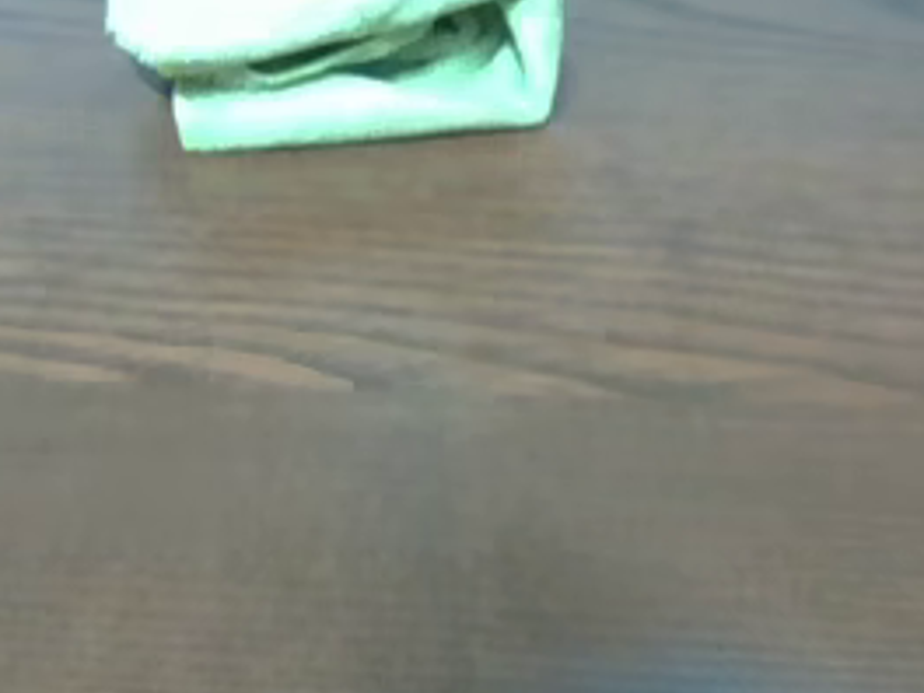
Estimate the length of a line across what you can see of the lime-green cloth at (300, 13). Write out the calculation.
True span ≈ 14.5 cm
Edges: (110, 16), (561, 10)
Apparent span = √((561 - 110)² + (16 - 10)²) = 451 px
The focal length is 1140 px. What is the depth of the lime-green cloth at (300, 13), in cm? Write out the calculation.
Distance from the camera = focal length × true span / apparent span = 1140 × 14.5 / 451 = 36.7 cm
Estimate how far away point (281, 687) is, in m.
0.251
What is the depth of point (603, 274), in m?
0.349
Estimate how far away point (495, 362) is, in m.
0.322
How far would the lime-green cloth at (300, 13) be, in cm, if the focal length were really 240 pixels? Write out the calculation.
Distance from the camera = focal length × true span / apparent span = 240 × 14.5 / 451 = 7.7 cm
